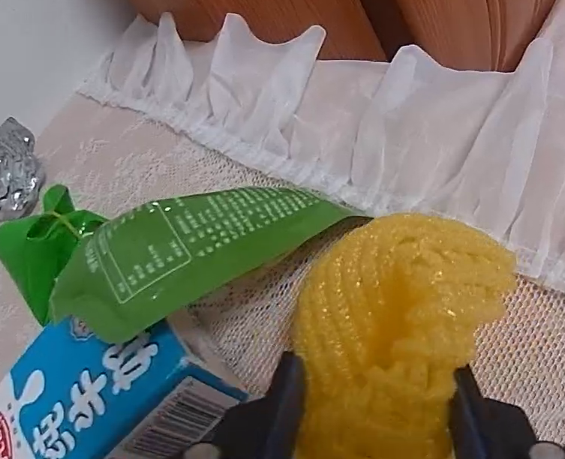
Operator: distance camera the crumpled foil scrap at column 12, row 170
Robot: ~31.7 cm
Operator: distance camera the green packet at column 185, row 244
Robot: ~13.5 cm
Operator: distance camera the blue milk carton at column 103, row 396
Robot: ~13.3 cm
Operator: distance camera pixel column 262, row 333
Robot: ~17.0 cm
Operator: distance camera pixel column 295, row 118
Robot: ~22.0 cm
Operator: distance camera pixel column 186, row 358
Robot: ~12.9 cm
